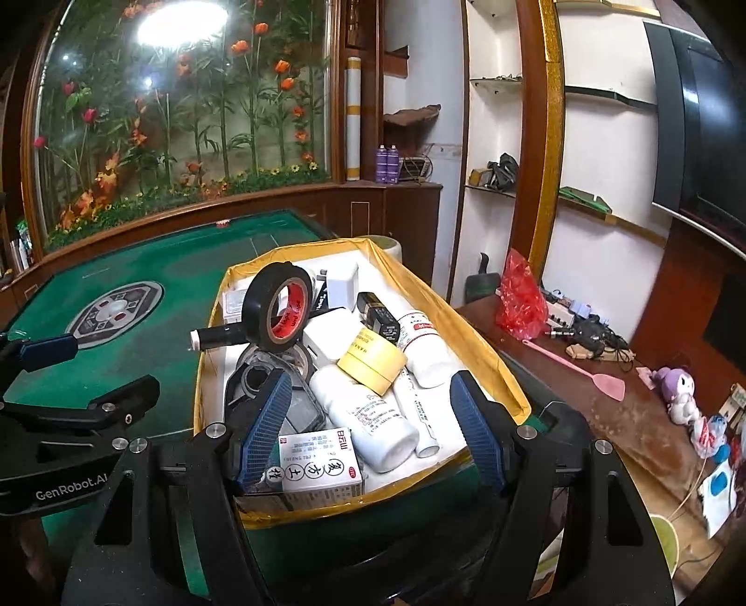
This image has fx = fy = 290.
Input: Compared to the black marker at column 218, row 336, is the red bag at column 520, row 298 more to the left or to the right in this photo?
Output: right
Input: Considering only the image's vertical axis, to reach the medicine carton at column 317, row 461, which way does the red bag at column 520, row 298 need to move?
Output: down
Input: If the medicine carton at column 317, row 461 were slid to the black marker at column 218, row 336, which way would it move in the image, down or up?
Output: up
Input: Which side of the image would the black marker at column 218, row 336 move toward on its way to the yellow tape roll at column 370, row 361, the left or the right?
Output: right
